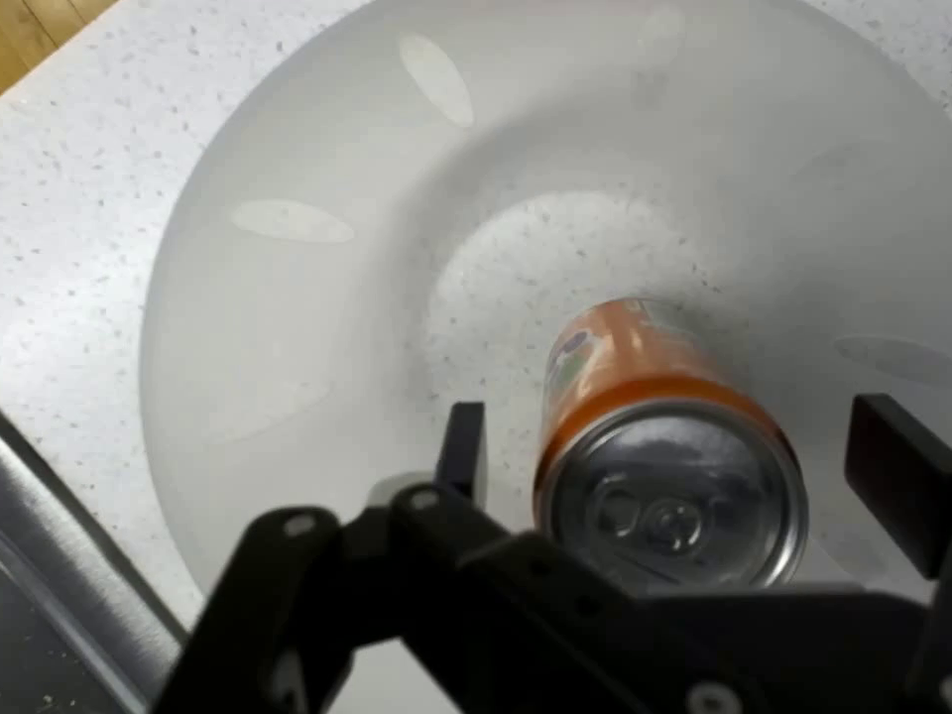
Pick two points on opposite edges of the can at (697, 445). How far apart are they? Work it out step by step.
Physical size: about 5.0 cm
Endpoints: (541, 445), (789, 445)
Apparent size = 789 - 541 = 248 px
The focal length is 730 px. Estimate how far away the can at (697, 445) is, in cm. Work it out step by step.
Distance from the camera = focal length * physical size / apparent size = 730 * 5.0 / 248 = 14.7 cm
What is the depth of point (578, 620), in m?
0.09
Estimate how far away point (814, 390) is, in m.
0.25
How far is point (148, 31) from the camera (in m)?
0.23
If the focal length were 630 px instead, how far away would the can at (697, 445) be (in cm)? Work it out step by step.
Distance from the camera = focal length * physical size / apparent size = 630 * 5.0 / 248 = 12.7 cm
